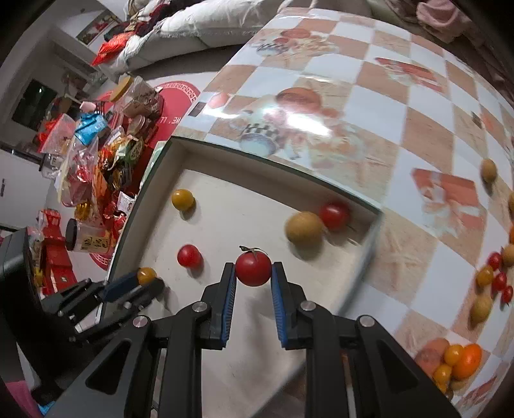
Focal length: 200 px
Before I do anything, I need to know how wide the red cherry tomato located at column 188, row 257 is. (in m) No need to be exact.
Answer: 0.02 meters
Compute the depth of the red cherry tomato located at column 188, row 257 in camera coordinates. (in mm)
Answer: 164 millimeters
